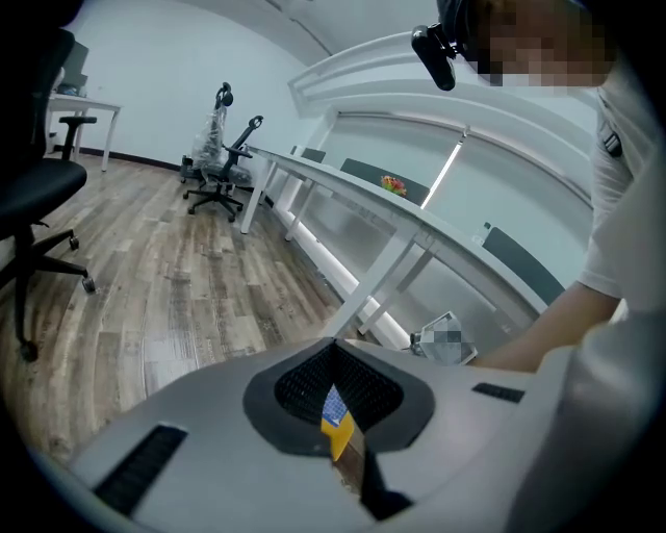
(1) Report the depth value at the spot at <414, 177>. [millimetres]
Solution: Depth: 1144 millimetres.
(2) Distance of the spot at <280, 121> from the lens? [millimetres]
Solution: 2019 millimetres or so.
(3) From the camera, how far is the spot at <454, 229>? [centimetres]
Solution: Around 28.8 centimetres.
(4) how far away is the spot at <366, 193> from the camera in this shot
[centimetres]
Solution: The camera is 46.4 centimetres from the spot at <366, 193>.
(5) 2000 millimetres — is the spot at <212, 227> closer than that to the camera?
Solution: Yep
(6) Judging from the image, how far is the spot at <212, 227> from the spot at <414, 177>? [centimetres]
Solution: It comes to 174.2 centimetres.
